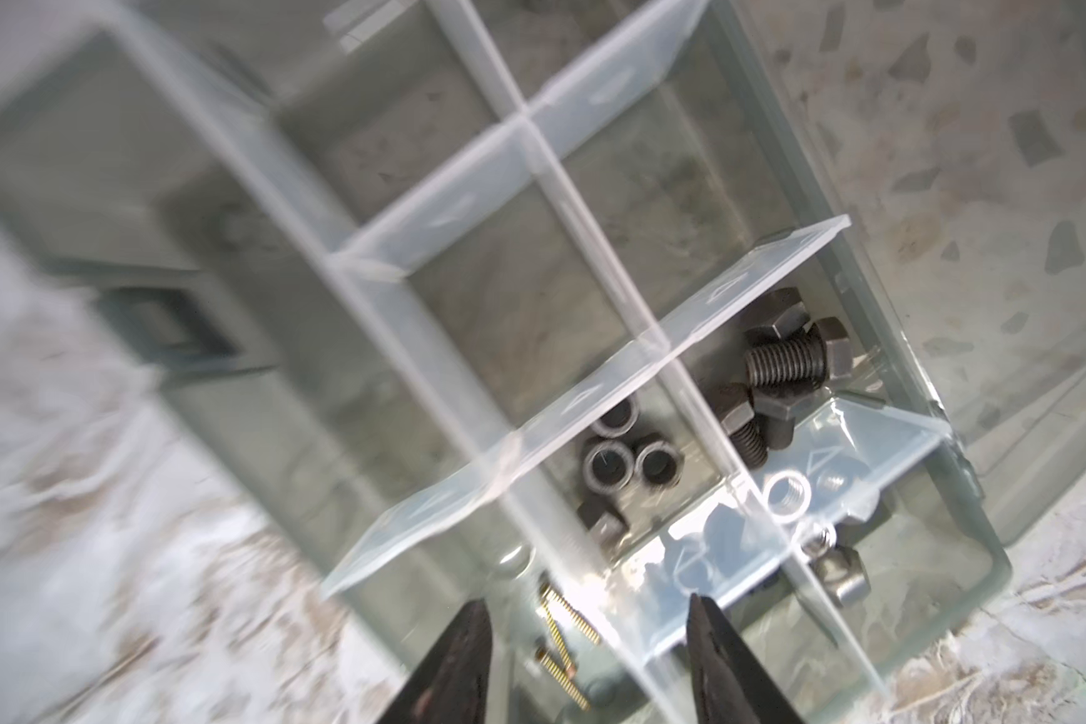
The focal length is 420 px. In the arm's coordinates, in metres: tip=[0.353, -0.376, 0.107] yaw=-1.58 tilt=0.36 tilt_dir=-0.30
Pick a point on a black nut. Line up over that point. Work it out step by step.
Black nut: pixel (772, 318)
Where the gripper would land: (564, 481)
Error right in the picture ≈ 0.077 m
Error up in the picture ≈ 0.067 m
Picture right, in the arm's axes = (cos(yaw), sin(yaw)) = (cos(-1.58), sin(-1.58)) = (-0.009, -1.000)
Picture up, in the arm's axes = (-sin(yaw), cos(yaw)) = (1.000, -0.009)
Move = error right × picture right + error up × picture up = 0.077 × (-0.009, -1.000) + 0.067 × (1.000, -0.009) = (0.066, -0.078) m
New position = tip + move = (0.353, -0.376) + (0.066, -0.078) = (0.419, -0.454) m
Length of the move = √(0.066² + (-0.078)²) = 0.102 m
Lined up before the move (within 0.02 m)? 0.102 ≥ 0.02, so no
